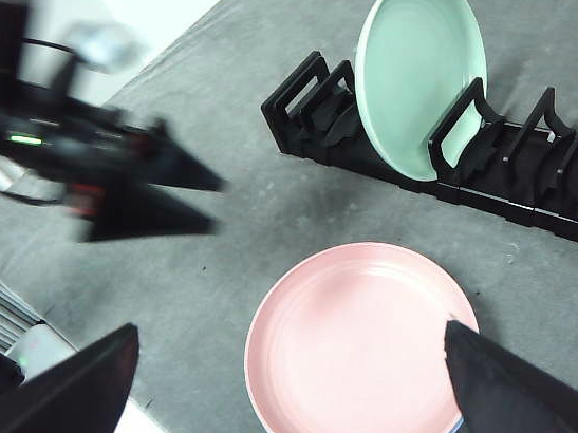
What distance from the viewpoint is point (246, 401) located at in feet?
1.438

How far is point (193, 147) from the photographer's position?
0.728 metres

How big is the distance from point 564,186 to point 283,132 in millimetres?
329

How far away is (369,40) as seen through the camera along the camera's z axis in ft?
1.398

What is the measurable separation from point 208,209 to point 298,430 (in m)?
0.319

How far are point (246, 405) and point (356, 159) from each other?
0.977 ft

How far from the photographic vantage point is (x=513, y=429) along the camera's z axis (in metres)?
0.090

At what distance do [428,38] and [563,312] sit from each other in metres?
0.292

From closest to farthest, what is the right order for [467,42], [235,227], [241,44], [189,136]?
[467,42] < [235,227] < [189,136] < [241,44]

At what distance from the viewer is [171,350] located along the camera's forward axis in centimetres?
50.3

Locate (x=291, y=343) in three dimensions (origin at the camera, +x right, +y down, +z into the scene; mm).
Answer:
(2, 121, 451)

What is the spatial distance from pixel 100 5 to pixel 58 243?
45.06 inches

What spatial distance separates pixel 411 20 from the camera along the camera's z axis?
1.540 feet

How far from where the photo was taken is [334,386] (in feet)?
1.350

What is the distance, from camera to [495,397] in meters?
0.095

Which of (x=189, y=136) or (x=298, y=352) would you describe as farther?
(x=189, y=136)

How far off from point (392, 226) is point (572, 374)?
212 millimetres

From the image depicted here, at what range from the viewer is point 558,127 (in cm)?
47.2

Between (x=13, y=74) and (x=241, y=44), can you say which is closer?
(x=13, y=74)

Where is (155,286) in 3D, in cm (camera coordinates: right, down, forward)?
(-15.9, 8.4, 56.9)

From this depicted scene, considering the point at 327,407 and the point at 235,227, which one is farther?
the point at 235,227

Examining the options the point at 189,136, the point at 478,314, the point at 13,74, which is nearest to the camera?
the point at 13,74

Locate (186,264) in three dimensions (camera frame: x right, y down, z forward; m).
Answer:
(-0.124, 0.058, 0.575)
